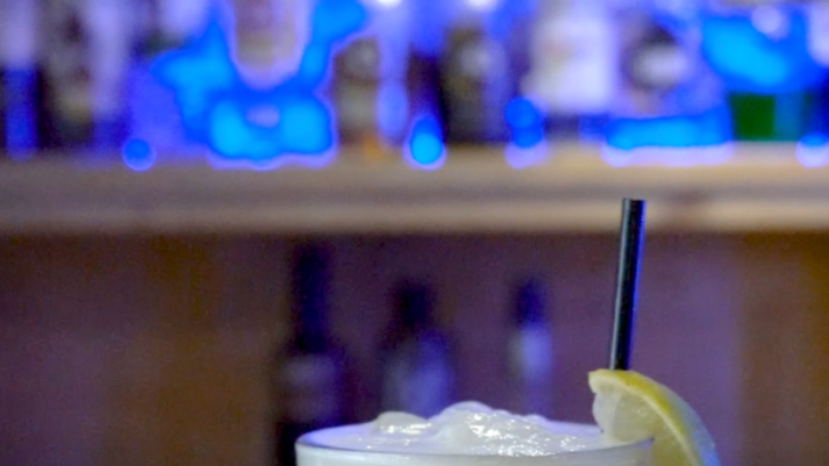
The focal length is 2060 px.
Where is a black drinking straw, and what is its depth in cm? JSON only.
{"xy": [627, 282], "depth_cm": 54.6}
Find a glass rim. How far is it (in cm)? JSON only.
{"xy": [467, 458], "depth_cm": 51.4}
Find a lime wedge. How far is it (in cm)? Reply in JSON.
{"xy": [669, 460], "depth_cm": 55.9}
